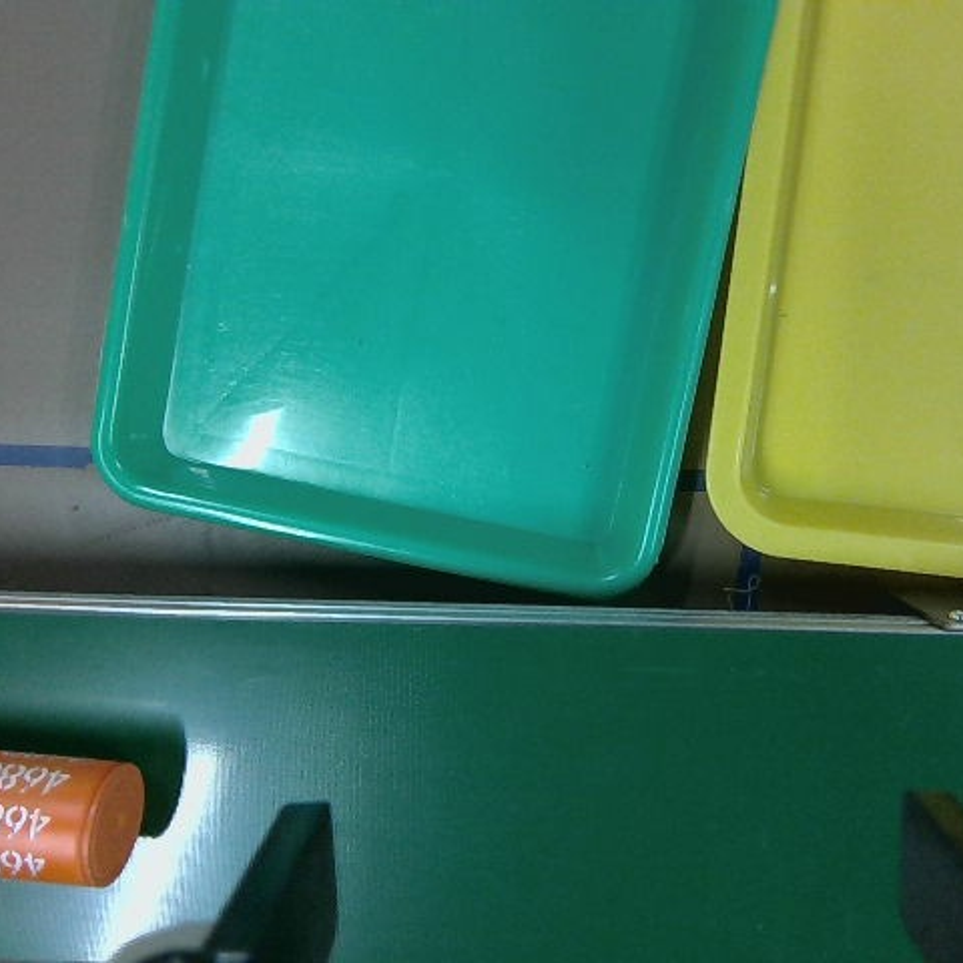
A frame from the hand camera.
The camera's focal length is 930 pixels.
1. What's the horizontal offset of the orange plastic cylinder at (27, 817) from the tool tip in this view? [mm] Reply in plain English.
To line the gripper up with the orange plastic cylinder at (27, 817), it needs to move 198 mm to the left.
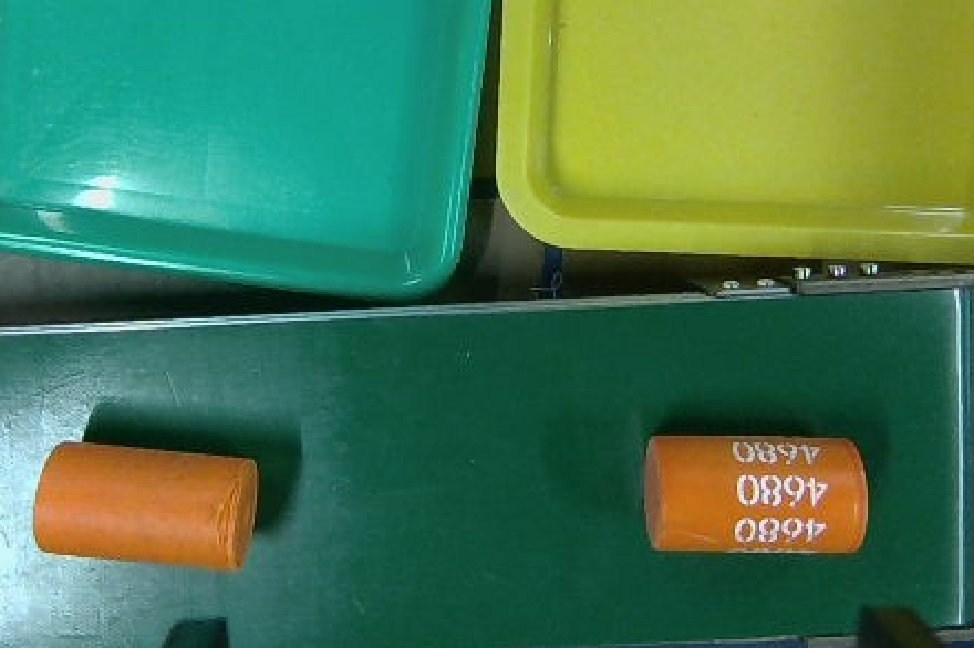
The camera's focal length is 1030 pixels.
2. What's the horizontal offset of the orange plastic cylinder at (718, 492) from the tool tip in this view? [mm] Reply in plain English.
To line the gripper up with the orange plastic cylinder at (718, 492), it needs to move 90 mm to the right.
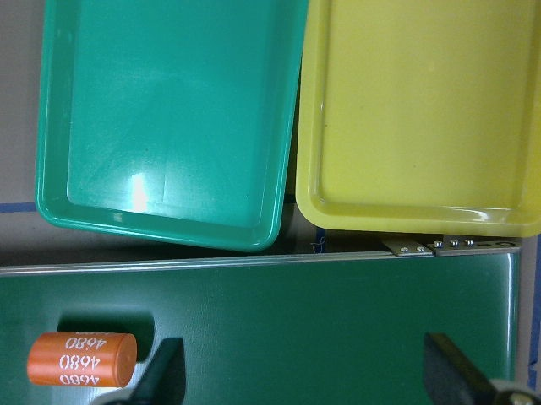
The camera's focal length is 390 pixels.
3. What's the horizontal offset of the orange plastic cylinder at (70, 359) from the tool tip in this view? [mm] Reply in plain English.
To line the gripper up with the orange plastic cylinder at (70, 359), it needs to move 186 mm to the left.
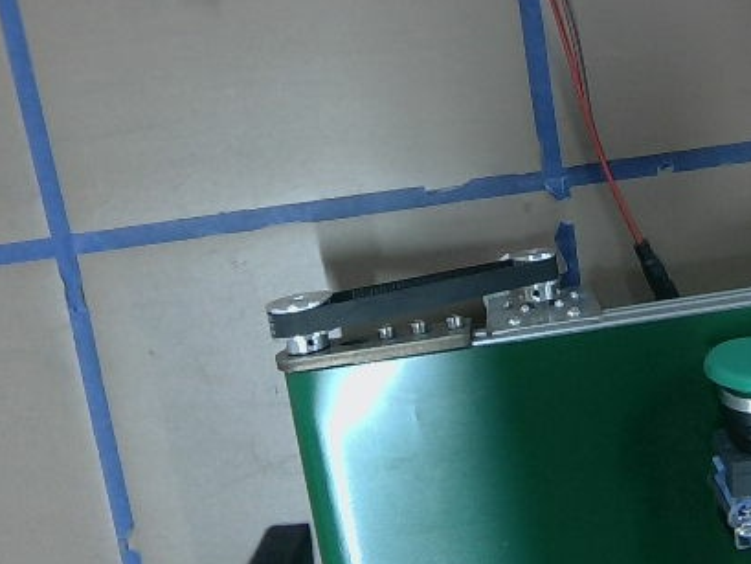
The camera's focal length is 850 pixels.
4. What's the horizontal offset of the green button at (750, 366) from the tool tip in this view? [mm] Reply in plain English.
To line the gripper up with the green button at (750, 366), it needs to move 82 mm to the right.
